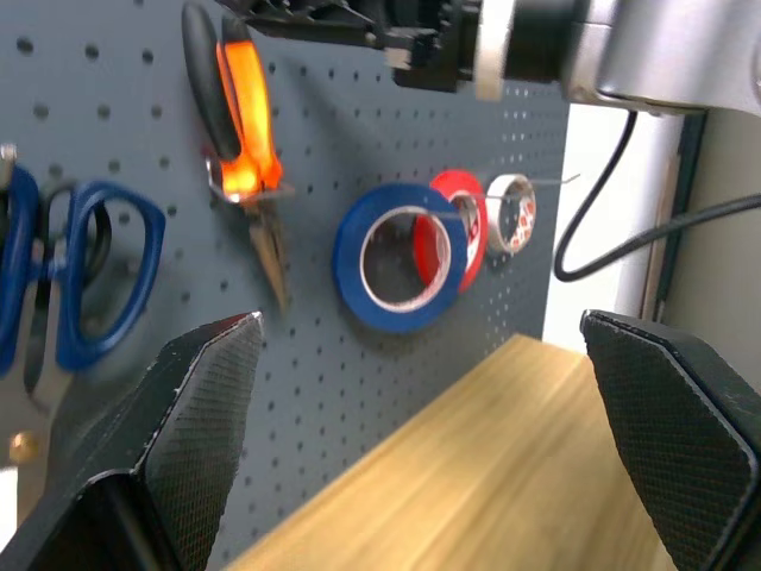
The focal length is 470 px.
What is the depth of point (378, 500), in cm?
39.2
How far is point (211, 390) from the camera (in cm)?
7.6
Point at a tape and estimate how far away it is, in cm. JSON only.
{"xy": [389, 201], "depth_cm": 33.8}
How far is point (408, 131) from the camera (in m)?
0.392
